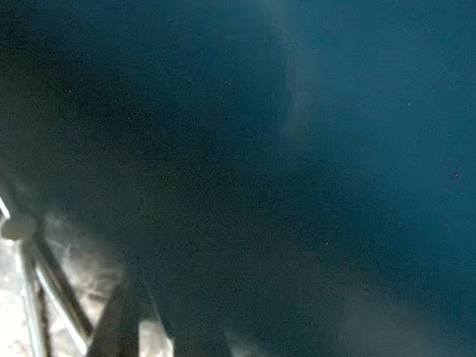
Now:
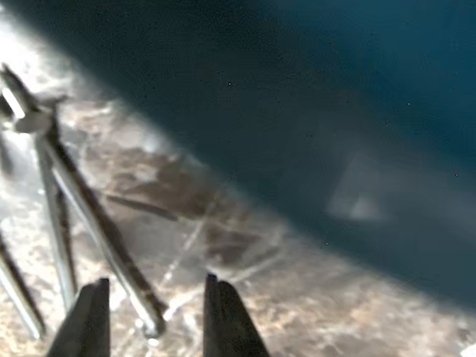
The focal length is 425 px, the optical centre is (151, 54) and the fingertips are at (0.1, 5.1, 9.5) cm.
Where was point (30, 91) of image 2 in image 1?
[19, 190]
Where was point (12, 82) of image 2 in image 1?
[2, 182]
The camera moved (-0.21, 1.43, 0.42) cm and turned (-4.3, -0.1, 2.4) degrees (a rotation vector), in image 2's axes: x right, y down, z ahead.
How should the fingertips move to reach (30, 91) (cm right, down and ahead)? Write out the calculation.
Same point in image 1: (19, 190)
Lens distortion: small, but non-square pixels can throw off triangulation
Estimated depth ≈ 8.7 cm
Right of the camera = (x - centre x) · depth / focal length = (30 - 151) · 8.7 / 425 = -2.5 cm
Down from the camera = (y - centre y) · depth / focal length = (91 - 54) · 8.7 / 425 = 0.8 cm
Offset = (right, down, depth) - fingertips = (-2.5, 0.8, 8.7) - (0.1, 5.1, 9.5) = (-2.6, -4.3, -0.8) cm
If I closed now, would that point be between the fingertips? no
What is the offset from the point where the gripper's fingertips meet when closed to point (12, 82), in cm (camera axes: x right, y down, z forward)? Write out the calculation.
Same point in image 1: (2, 182)
Lens distortion: small, but non-square pixels can throw off triangulation
Estimated depth ≈ 8.6 cm
Right of the camera = (x - centre x) · depth / focal length = (12 - 151) · 8.6 / 425 = -2.8 cm
Down from the camera = (y - centre y) · depth / focal length = (82 - 54) · 8.6 / 425 = 0.6 cm
Offset = (right, down, depth) - fingertips = (-2.8, 0.6, 8.6) - (0.1, 5.1, 9.5) = (-2.9, -4.5, -0.9) cm
If I closed now, would that point be between the fingertips? no
